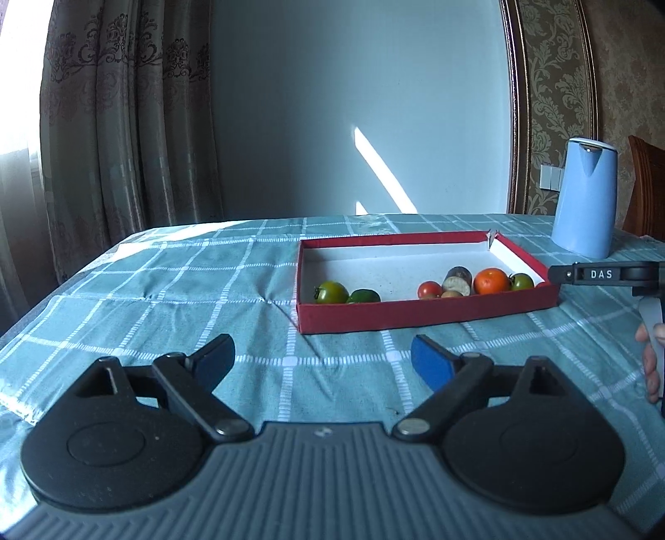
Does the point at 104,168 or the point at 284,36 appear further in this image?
the point at 284,36

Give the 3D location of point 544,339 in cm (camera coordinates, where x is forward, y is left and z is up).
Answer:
(25.4, -22.9, -7.8)

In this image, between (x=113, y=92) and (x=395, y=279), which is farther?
(x=113, y=92)

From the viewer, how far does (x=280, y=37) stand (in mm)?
1023

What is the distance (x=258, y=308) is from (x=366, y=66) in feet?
3.520

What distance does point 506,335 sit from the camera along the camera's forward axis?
0.269 meters

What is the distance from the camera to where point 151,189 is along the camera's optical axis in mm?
922

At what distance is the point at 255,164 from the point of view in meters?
1.253

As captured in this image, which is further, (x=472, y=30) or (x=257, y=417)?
(x=472, y=30)

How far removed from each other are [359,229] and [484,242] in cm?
24.4

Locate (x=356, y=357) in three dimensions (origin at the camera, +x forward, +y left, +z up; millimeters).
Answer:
(261, -30, -82)

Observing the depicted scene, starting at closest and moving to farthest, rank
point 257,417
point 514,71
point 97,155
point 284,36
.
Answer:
point 257,417 < point 97,155 < point 514,71 < point 284,36

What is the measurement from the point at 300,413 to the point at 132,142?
99.1cm

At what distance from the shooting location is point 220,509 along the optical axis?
3.7 cm

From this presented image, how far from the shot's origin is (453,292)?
30.0cm

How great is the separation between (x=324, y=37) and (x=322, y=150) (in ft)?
1.602

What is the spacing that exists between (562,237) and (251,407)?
0.633m

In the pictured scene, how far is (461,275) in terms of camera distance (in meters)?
0.325

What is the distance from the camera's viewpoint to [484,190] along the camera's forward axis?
1.059 m

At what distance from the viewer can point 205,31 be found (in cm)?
101.3

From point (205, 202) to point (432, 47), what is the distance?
1.140 meters

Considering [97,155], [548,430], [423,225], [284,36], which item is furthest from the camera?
[284,36]

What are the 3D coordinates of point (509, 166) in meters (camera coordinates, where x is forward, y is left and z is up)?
(0.922, -0.666, 0.346)
